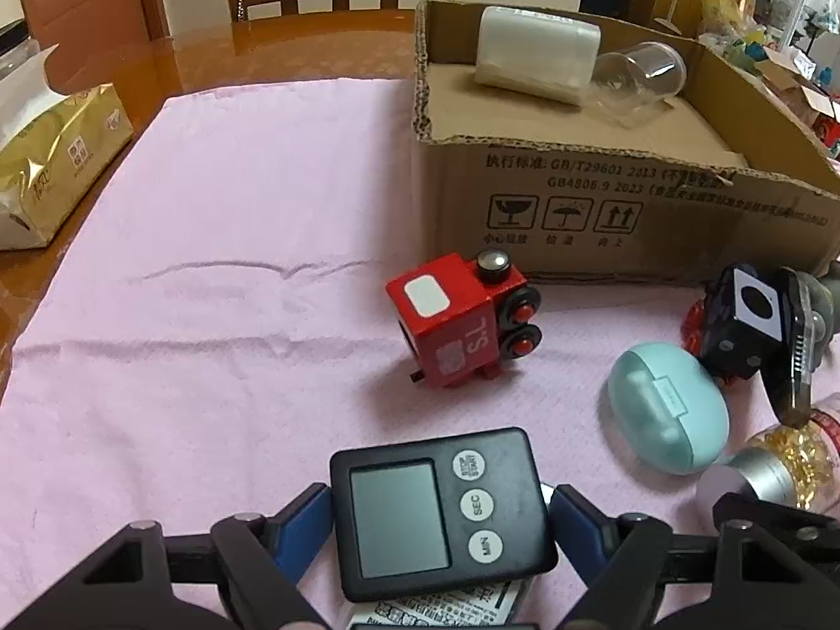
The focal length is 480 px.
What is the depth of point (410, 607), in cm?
13.7
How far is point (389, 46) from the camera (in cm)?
37.9
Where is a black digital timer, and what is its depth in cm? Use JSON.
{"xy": [441, 514], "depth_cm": 14.2}
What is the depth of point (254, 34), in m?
0.411
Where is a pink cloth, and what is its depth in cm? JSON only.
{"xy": [214, 339], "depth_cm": 19.6}
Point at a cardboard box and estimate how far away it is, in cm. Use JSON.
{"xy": [720, 179], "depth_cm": 16.5}
